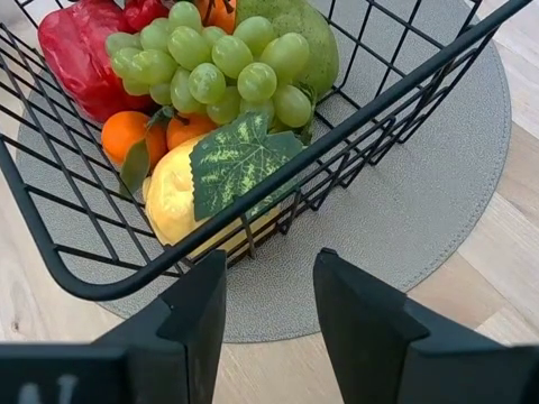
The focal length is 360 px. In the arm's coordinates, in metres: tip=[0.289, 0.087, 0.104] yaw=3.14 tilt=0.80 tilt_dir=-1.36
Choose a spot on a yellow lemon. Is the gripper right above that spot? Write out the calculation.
Yellow lemon: at (168, 184)
Where the gripper would land: (301, 310)
Gap right in the picture ≈ -0.056 m
Gap up in the picture ≈ 0.051 m
Picture right, in the arm's axes = (cos(yaw), sin(yaw)) = (cos(3.14), sin(3.14)) = (-1.000, 0.002)
Picture up, in the arm's axes = (-sin(yaw), cos(yaw)) = (-0.002, -1.000)
Move = gap right * picture right + gap up * picture up = -0.056 * (-1.000, 0.002) + 0.051 * (-0.002, -1.000) = (0.056, -0.051) m
New position = tip + move = (0.289, 0.087) + (0.056, -0.051) = (0.345, 0.036) m
Distance to move = sqrt(0.056^2 + (-0.051)^2) = 0.076 m
Lined up (within 0.02 m)? 0.076 >= 0.02, so no
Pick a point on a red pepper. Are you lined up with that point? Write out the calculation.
Red pepper: at (76, 27)
Where the gripper would land: (301, 310)
Gap right in the picture ≈ -0.131 m
Gap up in the picture ≈ 0.175 m
Picture right, in the arm's axes = (cos(yaw), sin(yaw)) = (cos(3.14), sin(3.14)) = (-1.000, 0.002)
Picture up, in the arm's axes = (-sin(yaw), cos(yaw)) = (-0.002, -1.000)
Move = gap right * picture right + gap up * picture up = -0.131 * (-1.000, 0.002) + 0.175 * (-0.002, -1.000) = (0.131, -0.175) m
New position = tip + move = (0.289, 0.087) + (0.131, -0.175) = (0.420, -0.088) m
Distance to move = sqrt(0.131^2 + (-0.175)^2) = 0.219 m
Lined up (within 0.02 m)? 0.219 >= 0.02, so no
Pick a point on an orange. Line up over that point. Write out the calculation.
Orange: at (124, 128)
Where the gripper would land: (301, 310)
Gap right in the picture ≈ -0.102 m
Gap up in the picture ≈ 0.108 m
Picture right, in the arm's axes = (cos(yaw), sin(yaw)) = (cos(3.14), sin(3.14)) = (-1.000, 0.002)
Picture up, in the arm's axes = (-sin(yaw), cos(yaw)) = (-0.002, -1.000)
Move = gap right * picture right + gap up * picture up = -0.102 * (-1.000, 0.002) + 0.108 * (-0.002, -1.000) = (0.102, -0.108) m
New position = tip + move = (0.289, 0.087) + (0.102, -0.108) = (0.391, -0.021) m
Distance to move = sqrt(0.102^2 + (-0.108)^2) = 0.149 m
Lined up already (within 0.02 m)? 0.149 >= 0.02, so no
